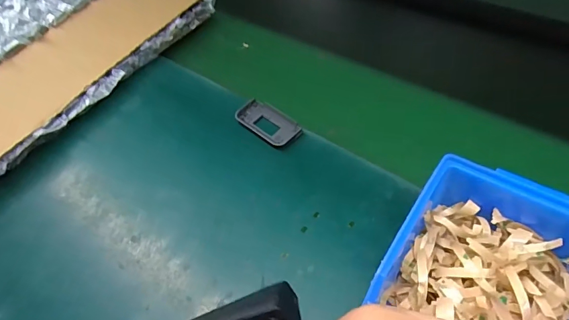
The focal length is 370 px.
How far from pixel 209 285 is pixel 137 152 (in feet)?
0.584

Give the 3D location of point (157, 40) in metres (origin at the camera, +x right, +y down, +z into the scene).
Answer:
(-0.168, -0.158, 0.493)

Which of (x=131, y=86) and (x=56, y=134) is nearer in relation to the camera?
(x=56, y=134)

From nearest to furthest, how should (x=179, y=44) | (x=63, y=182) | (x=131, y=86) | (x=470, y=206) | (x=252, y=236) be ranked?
(x=470, y=206)
(x=252, y=236)
(x=63, y=182)
(x=131, y=86)
(x=179, y=44)

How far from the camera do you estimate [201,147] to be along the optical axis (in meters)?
0.404

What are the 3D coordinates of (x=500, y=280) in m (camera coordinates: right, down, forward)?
(0.146, 0.081, 0.252)

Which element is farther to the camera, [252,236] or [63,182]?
[63,182]

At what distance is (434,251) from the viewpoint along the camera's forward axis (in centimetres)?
27.2

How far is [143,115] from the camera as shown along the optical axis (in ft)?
1.450

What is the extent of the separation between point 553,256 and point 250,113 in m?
0.298

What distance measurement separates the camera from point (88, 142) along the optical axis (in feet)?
1.400

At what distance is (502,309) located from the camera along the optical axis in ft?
0.777

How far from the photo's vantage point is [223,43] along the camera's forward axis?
53.0cm

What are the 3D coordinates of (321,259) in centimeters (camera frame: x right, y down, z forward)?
(3.1, 8.3, 31.0)

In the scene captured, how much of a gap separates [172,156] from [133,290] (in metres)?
0.142

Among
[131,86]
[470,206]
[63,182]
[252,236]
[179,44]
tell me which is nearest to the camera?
[470,206]

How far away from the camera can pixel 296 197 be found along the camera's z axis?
349 mm

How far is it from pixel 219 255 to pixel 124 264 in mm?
83

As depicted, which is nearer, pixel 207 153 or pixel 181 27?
pixel 207 153

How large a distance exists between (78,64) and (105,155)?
0.232 metres

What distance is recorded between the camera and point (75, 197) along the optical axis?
369mm

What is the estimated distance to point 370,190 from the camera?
0.342m

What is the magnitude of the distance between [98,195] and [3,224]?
0.312 feet
